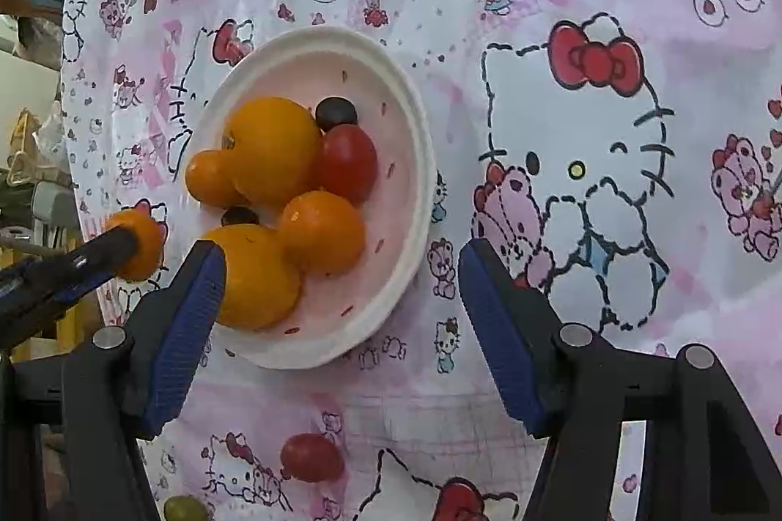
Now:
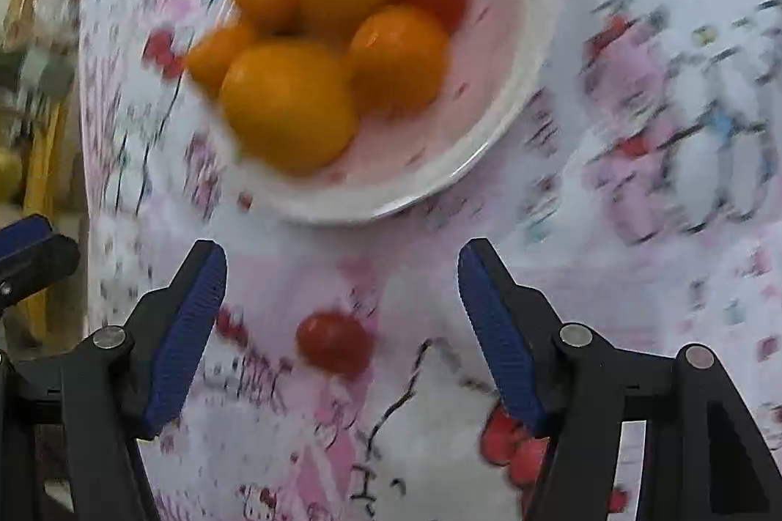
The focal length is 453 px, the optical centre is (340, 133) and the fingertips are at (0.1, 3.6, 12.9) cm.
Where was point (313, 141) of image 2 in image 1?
[264, 309]
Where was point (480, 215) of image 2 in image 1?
[404, 353]
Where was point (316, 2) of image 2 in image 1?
[250, 185]
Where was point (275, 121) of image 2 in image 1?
[234, 294]
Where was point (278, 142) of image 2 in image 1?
[236, 314]
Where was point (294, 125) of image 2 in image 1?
[248, 296]
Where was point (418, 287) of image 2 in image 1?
[368, 411]
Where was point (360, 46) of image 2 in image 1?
[286, 226]
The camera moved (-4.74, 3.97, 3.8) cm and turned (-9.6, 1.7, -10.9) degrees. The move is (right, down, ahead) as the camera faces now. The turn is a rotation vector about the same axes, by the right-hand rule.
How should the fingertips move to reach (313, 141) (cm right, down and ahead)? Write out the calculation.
Match in image 1: (264, 309)
Lens distortion: too large to triangulate
Depth ≈ 19.1 cm
Right of the camera = (x - centre x) × depth / focal length = (313 - 340) × 19.1 / 453 = -1.1 cm
Down from the camera = (y - centre y) × depth / focal length = (141 - 133) × 19.1 / 453 = 0.3 cm
From the fingertips = (right, down, depth) - fingertips = (-1.1, 0.3, 19.1) - (0.1, 3.6, 12.9) = (-1.2, -3.3, 6.2) cm
Is that point where the fingertips would close? no
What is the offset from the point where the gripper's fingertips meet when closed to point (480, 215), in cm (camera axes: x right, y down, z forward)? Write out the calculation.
Match in image 1: (404, 353)
Lens distortion: significant, but it mostly cancels in the depth
Without the rotation = (404, 353) rotated by (9.6, -1.7, 10.9) degrees = (354, 272)
Parallax in x = 354 - 480 = -126 px
Pixels from centre = 354 - 340 = 14 px
Depth = (focal length × move right - pixels from centre × move ahead) / parallax = (453 × (-4.74) - 14 × 3.8) / (-126) = (-2147.22 - 53.2) / (-126) = -2200.42 / (-126) = 17.5 cm
Right of the camera ≈ 5.7 cm
Down from the camera ≈ 3.3 cm
From the fingertips = (right, down, depth) - fingertips = (5.7, 3.3, 17.5) - (0.1, 3.6, 12.9) = (5.6, -0.3, 4.6) cm
Is that point where the fingertips would close? no
